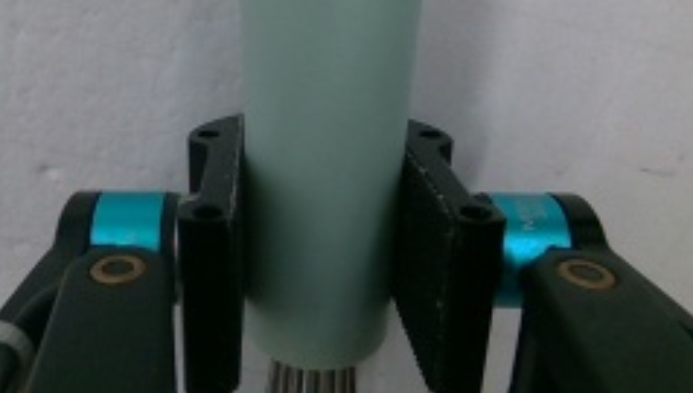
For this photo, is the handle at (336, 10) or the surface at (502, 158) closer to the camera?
The handle at (336, 10)
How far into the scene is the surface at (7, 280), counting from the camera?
4.3 inches
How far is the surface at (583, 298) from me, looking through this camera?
2.6 inches
